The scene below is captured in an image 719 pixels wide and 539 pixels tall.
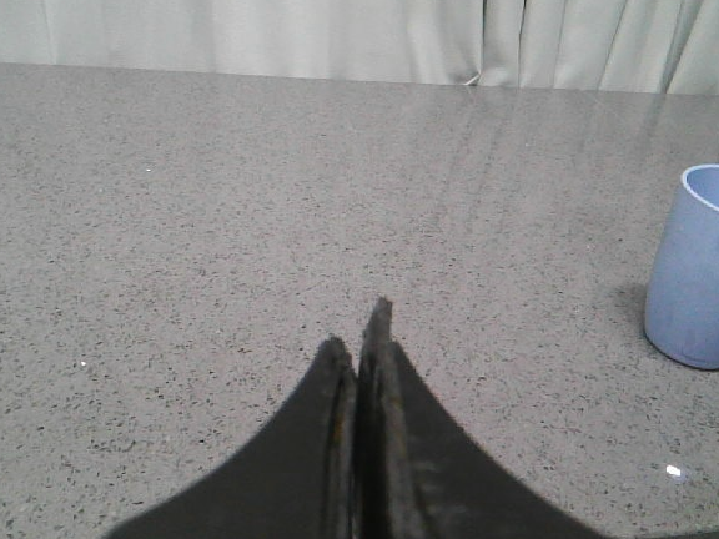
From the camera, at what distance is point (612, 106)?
30.88 inches

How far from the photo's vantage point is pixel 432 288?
0.416 meters

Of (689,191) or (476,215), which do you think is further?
(476,215)

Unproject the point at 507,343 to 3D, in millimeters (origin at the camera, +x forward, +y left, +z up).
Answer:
(375, -90, -45)

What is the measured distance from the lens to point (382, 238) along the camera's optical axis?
46.4 cm

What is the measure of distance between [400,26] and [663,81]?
39.3 cm

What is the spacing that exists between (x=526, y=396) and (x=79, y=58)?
65.1 centimetres

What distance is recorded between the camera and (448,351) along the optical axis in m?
0.365

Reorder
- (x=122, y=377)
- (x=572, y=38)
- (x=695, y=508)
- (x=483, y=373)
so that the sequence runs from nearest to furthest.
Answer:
(x=695, y=508) < (x=122, y=377) < (x=483, y=373) < (x=572, y=38)

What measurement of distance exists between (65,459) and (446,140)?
1.566 ft

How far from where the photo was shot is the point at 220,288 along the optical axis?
0.396m

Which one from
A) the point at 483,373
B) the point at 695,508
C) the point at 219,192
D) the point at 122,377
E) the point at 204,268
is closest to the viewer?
the point at 695,508

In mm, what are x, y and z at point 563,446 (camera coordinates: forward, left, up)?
(314, -103, -89)

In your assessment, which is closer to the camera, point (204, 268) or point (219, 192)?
point (204, 268)

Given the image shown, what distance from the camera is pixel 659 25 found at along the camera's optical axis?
2.658 feet

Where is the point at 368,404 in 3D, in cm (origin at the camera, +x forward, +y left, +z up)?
(10.0, -0.2, -2.2)

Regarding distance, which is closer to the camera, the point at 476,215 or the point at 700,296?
the point at 700,296

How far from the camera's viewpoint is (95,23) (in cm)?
70.0

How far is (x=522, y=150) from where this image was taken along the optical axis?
2.090 feet

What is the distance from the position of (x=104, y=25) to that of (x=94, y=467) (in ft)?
1.922

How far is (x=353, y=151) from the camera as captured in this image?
0.595m

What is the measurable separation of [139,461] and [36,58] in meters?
0.610
